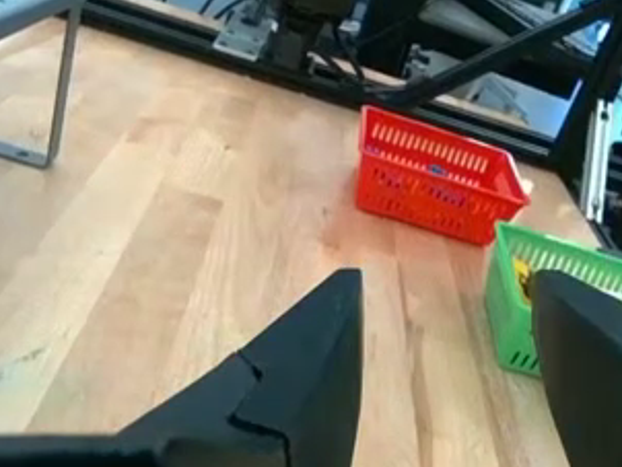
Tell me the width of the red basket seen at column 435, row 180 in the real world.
14.1 cm.
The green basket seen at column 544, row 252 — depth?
51.0 cm.
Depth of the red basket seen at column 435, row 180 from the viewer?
55.5 cm.
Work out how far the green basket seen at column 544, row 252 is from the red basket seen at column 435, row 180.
10.7 cm.
